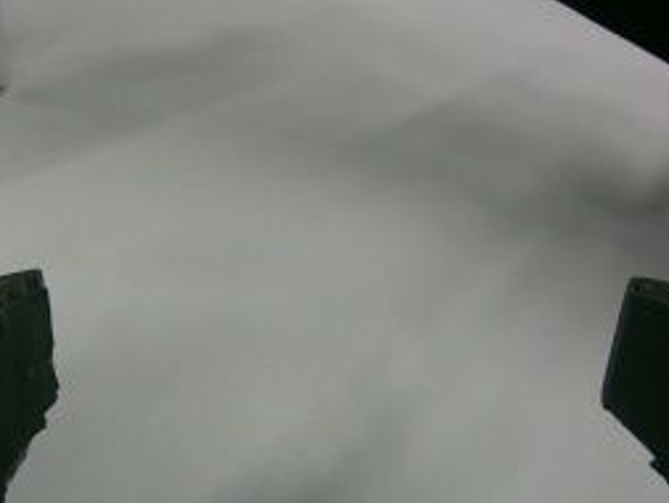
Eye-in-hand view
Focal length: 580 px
Please determine whether pixel (583, 210) is closer to the camera than pixel (453, 403). Format: JSON
Answer:
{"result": false}
From this vantage point, how far off is pixel (514, 231), in cm? Format: JSON
Answer:
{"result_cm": 26.5}
How far apart are pixel (453, 403) and pixel (30, 350) in real space, point to point, in cm? Format: JSON
Answer:
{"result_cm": 14.3}
which is deeper pixel (532, 366) or pixel (78, 414)
Format: JSON
Answer:
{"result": "pixel (532, 366)"}
How far does the camera sit from pixel (241, 366), in cm? Format: JSON
Answer:
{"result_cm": 17.1}
Next, the distance between pixel (532, 366) and pixel (241, 366). Use cm. Format: JSON
Answer:
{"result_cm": 10.7}
Camera distance of pixel (30, 350), in cm? Format: JSON
Answer:
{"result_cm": 7.7}
